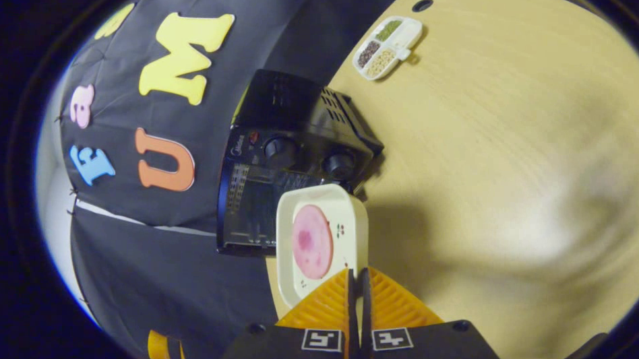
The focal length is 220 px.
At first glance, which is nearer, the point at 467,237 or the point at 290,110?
the point at 467,237

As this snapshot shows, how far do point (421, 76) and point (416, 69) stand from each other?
1.9cm

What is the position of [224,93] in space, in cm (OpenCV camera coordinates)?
(-30.5, -29.5, 57.0)

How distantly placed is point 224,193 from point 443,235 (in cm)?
27.1

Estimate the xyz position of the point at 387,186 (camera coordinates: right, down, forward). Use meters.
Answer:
(0.086, 0.011, 0.264)

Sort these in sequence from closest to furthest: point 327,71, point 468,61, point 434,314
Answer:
1. point 434,314
2. point 468,61
3. point 327,71

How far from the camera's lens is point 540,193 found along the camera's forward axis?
0.098 meters

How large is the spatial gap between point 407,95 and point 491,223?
0.701ft

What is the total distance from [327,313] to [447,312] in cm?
15.2

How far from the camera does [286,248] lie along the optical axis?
0.713ft

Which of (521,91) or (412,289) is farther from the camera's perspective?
(412,289)

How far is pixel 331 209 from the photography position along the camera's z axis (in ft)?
0.567

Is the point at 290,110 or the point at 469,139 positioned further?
the point at 290,110

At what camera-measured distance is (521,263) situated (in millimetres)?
99

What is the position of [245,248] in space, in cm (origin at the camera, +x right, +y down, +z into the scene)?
(-15.7, 15.6, 40.6)

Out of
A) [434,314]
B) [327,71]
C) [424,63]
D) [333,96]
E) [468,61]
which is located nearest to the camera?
[434,314]

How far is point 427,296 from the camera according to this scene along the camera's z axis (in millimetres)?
173

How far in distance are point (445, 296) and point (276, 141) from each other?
0.244 metres

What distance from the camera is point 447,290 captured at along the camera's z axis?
154 millimetres

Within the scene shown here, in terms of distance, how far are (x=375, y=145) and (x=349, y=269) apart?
0.626ft

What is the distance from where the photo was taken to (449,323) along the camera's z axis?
55mm

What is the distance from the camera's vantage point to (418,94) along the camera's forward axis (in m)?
0.237

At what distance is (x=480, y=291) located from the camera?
0.405 feet
